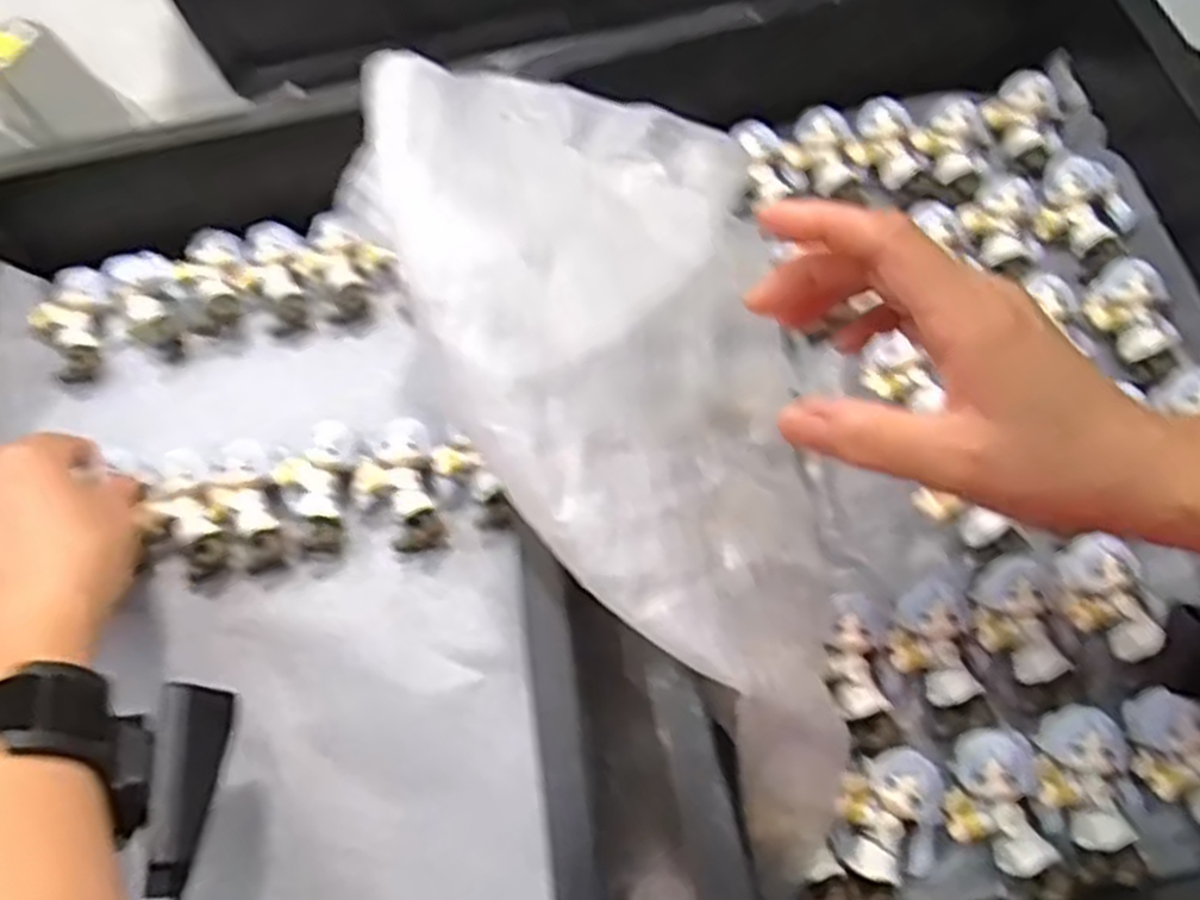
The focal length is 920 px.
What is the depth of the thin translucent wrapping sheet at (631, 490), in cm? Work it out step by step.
Edge pixels: (391, 50), (805, 863)
True size ≈ 38.1 cm
Apparent size = √((805 − 391)² + (863 − 50)²) = 912 px
Distance = focal length × true size / apparent size = 920 × 38.1 / 912 = 38.4 cm
